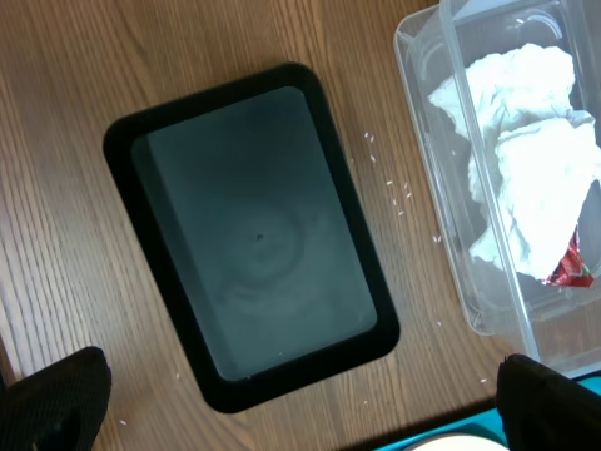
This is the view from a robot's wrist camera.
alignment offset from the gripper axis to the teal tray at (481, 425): 0.187m to the right, 0.305m down
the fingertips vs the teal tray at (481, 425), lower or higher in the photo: higher
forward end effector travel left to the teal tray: 0.222m
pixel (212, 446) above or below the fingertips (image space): below
